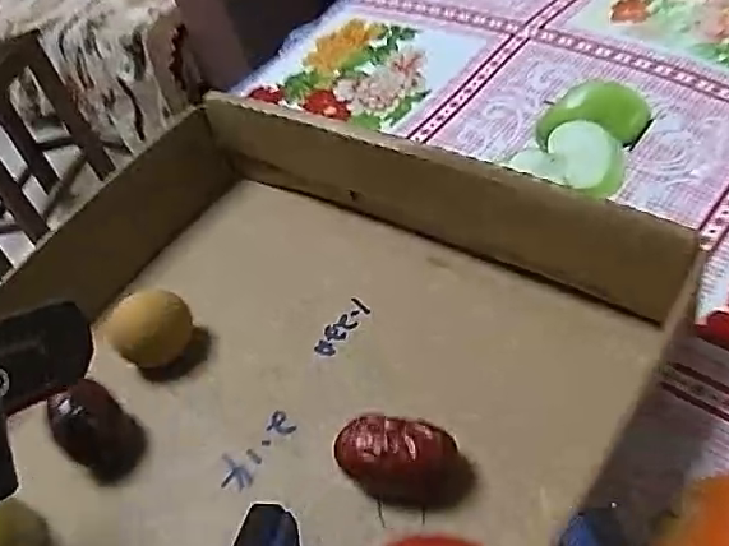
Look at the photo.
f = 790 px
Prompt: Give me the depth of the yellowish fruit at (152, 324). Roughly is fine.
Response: 9in

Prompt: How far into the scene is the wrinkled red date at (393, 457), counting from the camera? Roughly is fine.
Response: 8in

